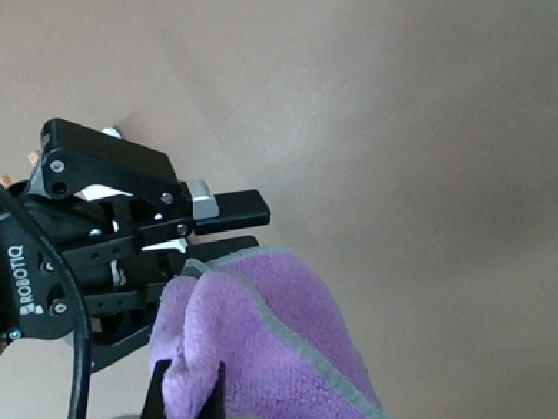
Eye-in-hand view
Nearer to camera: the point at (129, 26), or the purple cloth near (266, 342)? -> The purple cloth near (266, 342).
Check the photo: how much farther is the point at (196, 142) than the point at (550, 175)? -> 15.7cm.
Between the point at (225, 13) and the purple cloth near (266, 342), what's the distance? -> 41.9cm.
